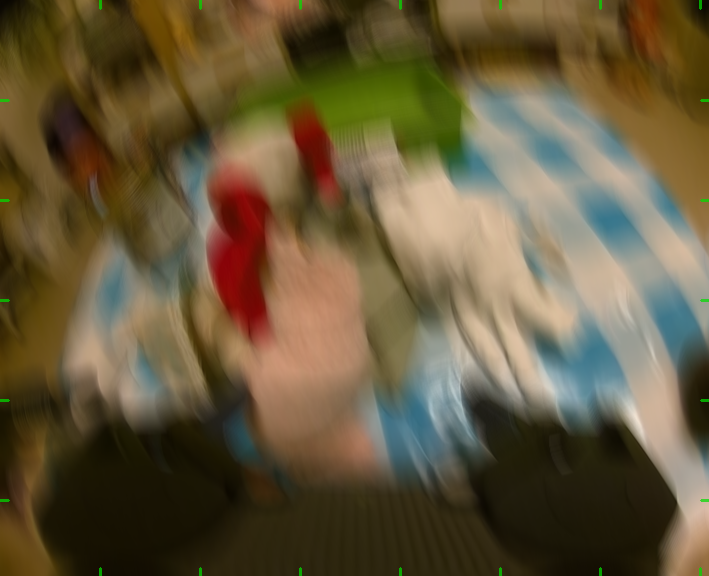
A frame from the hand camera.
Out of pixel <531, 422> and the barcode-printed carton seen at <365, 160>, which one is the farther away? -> the barcode-printed carton seen at <365, 160>
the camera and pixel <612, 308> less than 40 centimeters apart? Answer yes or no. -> yes
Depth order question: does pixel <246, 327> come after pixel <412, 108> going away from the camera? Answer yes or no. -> no
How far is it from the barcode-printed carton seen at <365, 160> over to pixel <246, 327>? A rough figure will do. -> 15 centimeters
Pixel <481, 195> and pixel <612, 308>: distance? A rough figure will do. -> 13 centimeters
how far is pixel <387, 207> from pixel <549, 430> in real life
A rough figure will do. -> 16 centimeters
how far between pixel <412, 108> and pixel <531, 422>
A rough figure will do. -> 42 centimeters
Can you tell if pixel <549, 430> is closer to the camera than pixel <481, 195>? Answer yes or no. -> yes
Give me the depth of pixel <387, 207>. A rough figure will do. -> 19 centimeters
